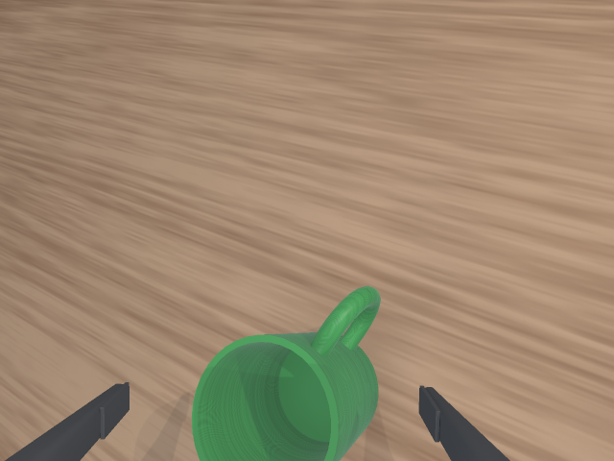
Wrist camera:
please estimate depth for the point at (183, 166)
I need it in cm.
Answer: 32.4 cm
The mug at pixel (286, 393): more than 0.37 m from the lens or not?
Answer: nope
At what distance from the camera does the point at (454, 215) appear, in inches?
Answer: 9.5 in
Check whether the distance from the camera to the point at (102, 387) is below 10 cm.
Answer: nope
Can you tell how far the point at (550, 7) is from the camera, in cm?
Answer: 25.1 cm
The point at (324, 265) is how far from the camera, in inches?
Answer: 10.4 in
